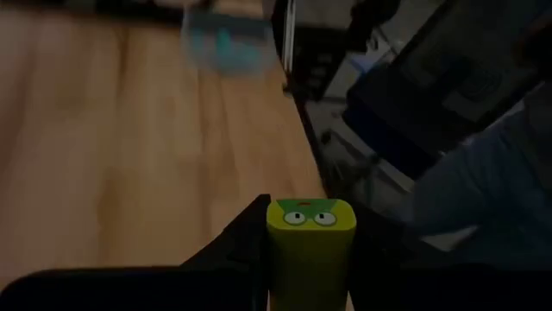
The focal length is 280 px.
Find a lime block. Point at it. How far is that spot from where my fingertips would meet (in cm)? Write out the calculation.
Where the fingertips would meet: at (303, 207), depth ≈ 11.0 cm
Lime block: at (311, 250), depth ≈ 7.7 cm
Ahead = object depth − fingertip depth = 7.7 − 11.0 = -3.3 cm
Right of the fingertips ≈ -0.1 cm
Down from the fingertips ≈ 0.6 cm
Distance = √(ahead² + right² + down²) = √((-3.3)² + (-0.1)² + 0.6²) = 3.4 cm
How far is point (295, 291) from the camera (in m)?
0.081
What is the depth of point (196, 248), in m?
0.367
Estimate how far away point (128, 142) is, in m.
0.427
